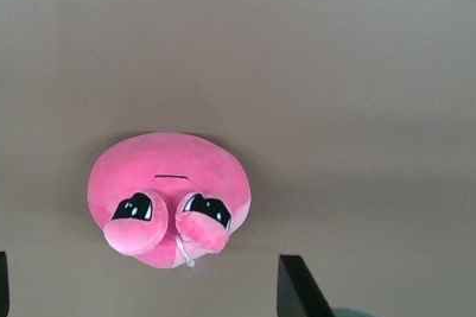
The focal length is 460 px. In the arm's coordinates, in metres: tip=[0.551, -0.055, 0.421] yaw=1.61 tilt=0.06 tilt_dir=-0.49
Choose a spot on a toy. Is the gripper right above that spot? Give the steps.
Toy: pixel (170, 200)
Spot straight below the gripper: (176, 90)
Offset right in the image ≈ -0.004 m
Offset up in the image ≈ -0.084 m
Image right, in the arm's axes = (cos(yaw), sin(yaw)) = (cos(1.61), sin(1.61)) = (-0.039, 0.999)
Image up, in the arm's axes = (-sin(yaw), cos(yaw)) = (-0.999, -0.039)
Move = offset right × image right + offset up × image up = -0.004 × (-0.039, 0.999) + (-0.084) × (-0.999, -0.039) = (0.084, -0.001) m
Goal = tip + move = (0.551, -0.055) + (0.084, -0.001) = (0.635, -0.056) m
Distance to move = √(0.084² + (-0.001)²) = 0.084 m
Lined up (within 0.02 m)? 0.084 ≥ 0.02, so no
